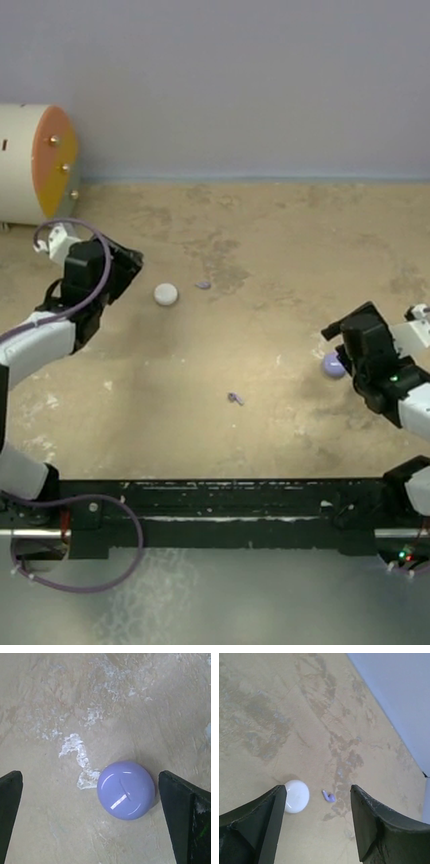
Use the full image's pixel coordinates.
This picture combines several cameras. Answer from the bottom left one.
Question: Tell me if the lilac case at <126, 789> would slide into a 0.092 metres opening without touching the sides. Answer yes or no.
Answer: yes

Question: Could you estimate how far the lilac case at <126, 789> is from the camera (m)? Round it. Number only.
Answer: 0.18

